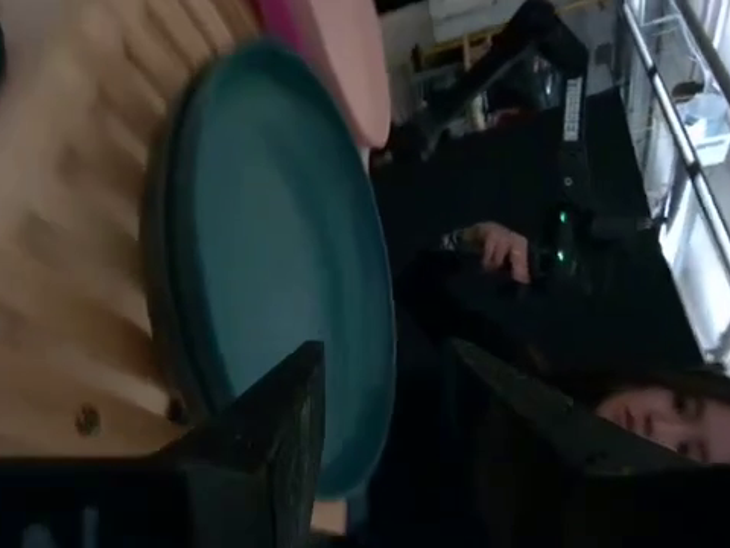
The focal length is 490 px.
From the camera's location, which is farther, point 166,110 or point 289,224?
point 289,224

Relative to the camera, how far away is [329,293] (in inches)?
10.53

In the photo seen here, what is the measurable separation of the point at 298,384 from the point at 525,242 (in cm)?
65.6

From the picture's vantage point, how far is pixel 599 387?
2.230 ft

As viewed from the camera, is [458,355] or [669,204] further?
[669,204]

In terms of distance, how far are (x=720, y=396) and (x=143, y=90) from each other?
28.77 inches

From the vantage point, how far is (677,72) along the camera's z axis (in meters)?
2.74

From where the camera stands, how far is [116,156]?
0.17 m

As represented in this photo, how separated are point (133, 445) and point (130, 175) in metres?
0.09

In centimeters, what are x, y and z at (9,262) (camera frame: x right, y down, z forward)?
(-9.1, -0.3, 12.2)

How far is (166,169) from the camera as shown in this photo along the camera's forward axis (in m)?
0.16

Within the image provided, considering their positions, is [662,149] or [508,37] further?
[662,149]

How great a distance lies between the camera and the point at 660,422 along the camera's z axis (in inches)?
24.79

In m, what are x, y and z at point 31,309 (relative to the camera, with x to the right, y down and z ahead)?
(-0.088, 0.009, 0.125)

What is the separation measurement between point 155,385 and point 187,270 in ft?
0.14

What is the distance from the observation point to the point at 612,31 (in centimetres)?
294.2

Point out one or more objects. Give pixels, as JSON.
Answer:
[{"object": "teal plate", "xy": [274, 259]}]

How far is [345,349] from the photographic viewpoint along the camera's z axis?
0.852ft
